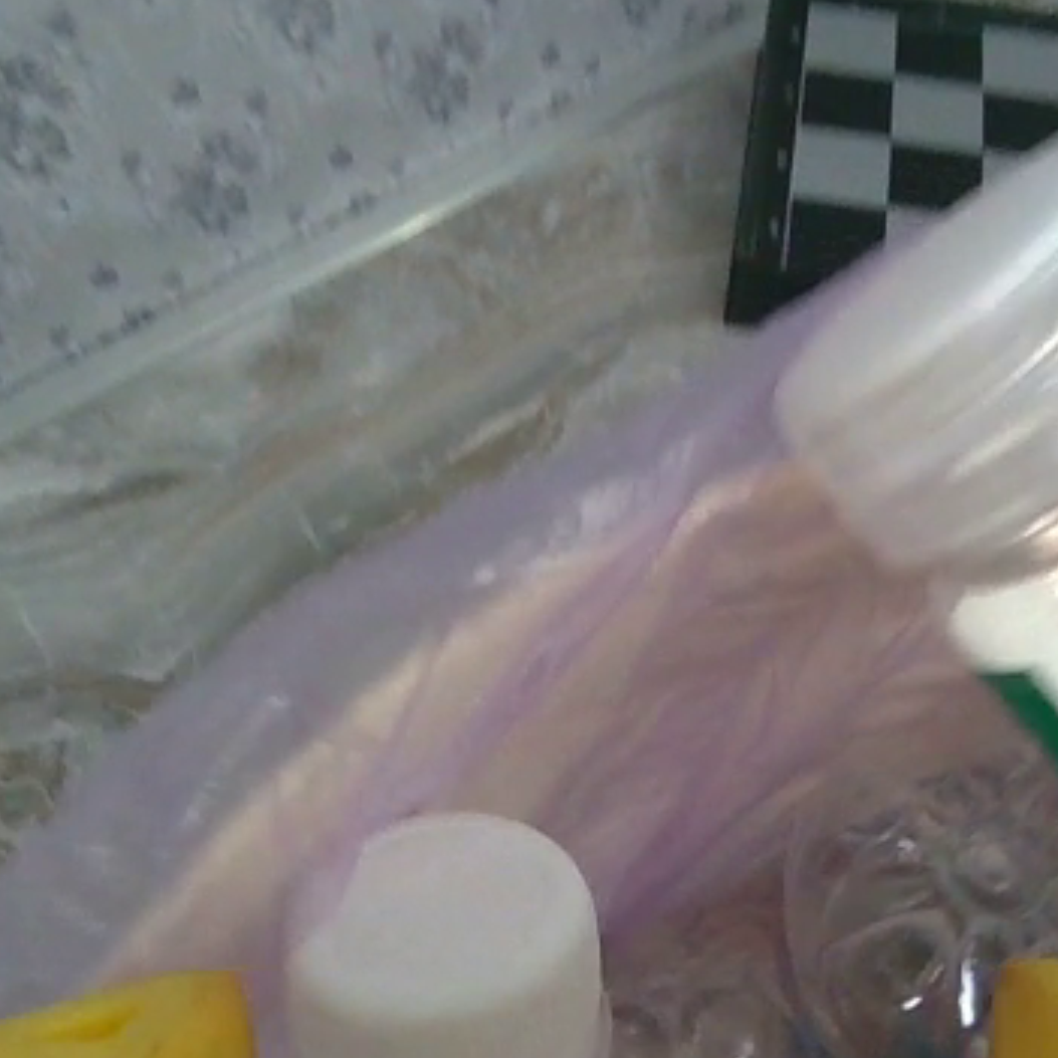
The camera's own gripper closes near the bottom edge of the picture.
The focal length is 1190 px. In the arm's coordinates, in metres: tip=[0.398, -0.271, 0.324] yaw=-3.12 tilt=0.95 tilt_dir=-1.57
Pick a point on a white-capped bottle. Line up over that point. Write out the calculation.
White-capped bottle: pixel (444, 984)
Where the gripper would land: (611, 1055)
Gap right in the picture: about -0.015 m
Gap up in the picture: about 0.005 m
Picture right, in the arm's axes = (cos(yaw), sin(yaw)) = (cos(-3.12), sin(-3.12)) = (-1.000, -0.022)
Picture up, in the arm's axes = (-sin(yaw), cos(yaw)) = (0.022, -1.000)
Move = gap right * picture right + gap up * picture up = -0.015 * (-1.000, -0.022) + 0.005 * (0.022, -1.000) = (0.015, -0.005) m
Goal = tip + move = (0.398, -0.271) + (0.015, -0.005) = (0.413, -0.276) m
Distance to move = sqrt(0.015^2 + (-0.005)^2) = 0.016 m
Lined up before the move (within 0.02 m)? 0.016 < 0.02, so yes
